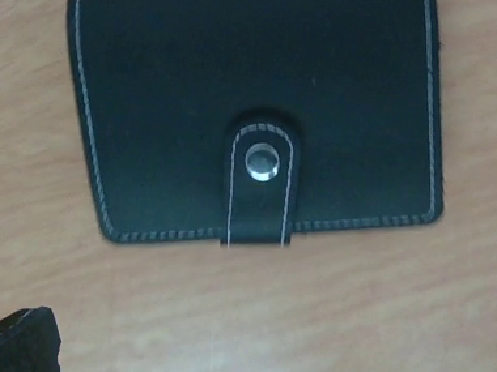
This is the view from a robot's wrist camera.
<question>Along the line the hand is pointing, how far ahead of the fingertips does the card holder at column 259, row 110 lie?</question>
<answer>The along-axis distance from the fingertips to the card holder at column 259, row 110 works out to 6.7 cm.</answer>
